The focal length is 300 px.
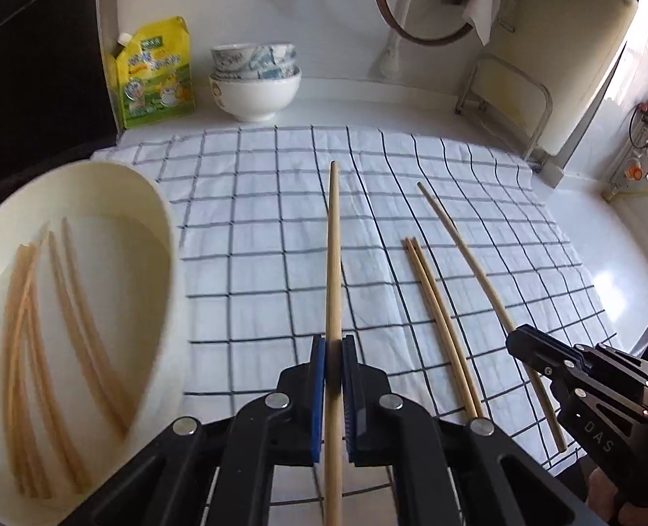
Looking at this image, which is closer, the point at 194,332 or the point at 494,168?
the point at 194,332

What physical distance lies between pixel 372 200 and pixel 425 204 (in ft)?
0.212

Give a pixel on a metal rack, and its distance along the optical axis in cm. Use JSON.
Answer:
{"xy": [547, 110], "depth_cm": 33.4}

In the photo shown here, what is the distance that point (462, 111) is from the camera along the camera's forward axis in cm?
53.9

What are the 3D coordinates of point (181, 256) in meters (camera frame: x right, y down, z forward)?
(-0.126, -0.007, 0.241)

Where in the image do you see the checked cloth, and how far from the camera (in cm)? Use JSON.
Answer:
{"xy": [261, 255], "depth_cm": 25.0}

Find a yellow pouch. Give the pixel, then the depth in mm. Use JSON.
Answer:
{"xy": [155, 76], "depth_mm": 343}

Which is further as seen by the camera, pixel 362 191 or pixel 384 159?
pixel 384 159

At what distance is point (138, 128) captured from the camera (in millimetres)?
378

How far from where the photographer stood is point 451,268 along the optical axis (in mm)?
268

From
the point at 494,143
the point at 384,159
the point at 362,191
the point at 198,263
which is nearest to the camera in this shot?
the point at 198,263

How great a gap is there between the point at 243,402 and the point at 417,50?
60.3 cm

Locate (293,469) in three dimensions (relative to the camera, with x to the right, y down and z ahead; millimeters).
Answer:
(-20, 128, 151)

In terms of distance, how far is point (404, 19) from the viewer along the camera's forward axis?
0.372 meters

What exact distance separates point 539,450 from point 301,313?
0.776 feet

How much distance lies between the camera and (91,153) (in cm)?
33.3

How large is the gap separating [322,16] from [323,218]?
0.370 metres

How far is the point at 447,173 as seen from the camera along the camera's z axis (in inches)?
14.68

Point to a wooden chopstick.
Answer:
[333,255]

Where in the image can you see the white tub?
(160,332)

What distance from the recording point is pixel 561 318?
246mm

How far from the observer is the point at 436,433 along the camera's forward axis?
6.1cm
